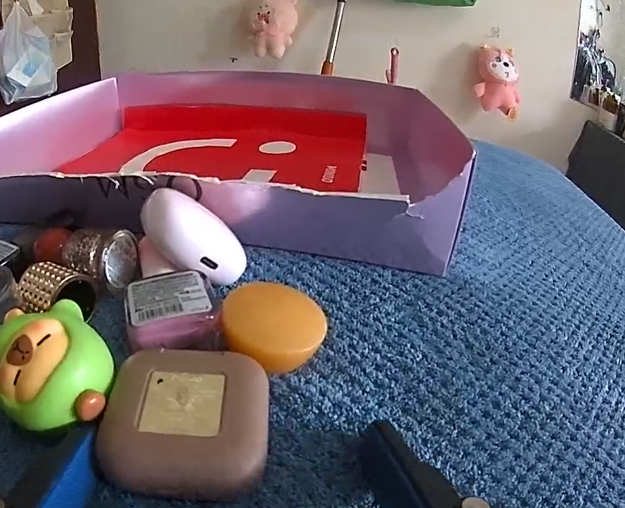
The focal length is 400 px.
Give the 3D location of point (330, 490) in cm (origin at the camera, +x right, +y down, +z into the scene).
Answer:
(0.8, 6.7, 10.2)

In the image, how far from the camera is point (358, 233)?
7.67 inches

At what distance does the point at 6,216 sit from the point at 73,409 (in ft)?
0.646

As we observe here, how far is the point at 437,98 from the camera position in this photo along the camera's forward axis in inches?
50.67

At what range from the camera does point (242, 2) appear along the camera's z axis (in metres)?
1.179

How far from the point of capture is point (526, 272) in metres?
0.224

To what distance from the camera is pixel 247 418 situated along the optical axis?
10.2 centimetres

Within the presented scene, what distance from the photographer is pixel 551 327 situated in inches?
7.10

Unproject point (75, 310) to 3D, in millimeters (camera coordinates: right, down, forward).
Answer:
(-77, 17, 113)

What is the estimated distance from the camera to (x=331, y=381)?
139 millimetres

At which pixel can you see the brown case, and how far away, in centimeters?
(188, 423), 9.7 centimeters

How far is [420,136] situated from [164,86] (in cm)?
25.7

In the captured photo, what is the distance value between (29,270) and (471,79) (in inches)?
56.42

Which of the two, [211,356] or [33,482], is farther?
[211,356]

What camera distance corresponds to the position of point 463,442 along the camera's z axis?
120 millimetres

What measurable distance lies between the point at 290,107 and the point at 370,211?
0.775ft

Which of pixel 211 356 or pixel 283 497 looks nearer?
pixel 283 497

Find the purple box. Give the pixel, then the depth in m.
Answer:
(296, 232), 0.199 m

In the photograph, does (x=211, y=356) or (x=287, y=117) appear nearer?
(x=211, y=356)
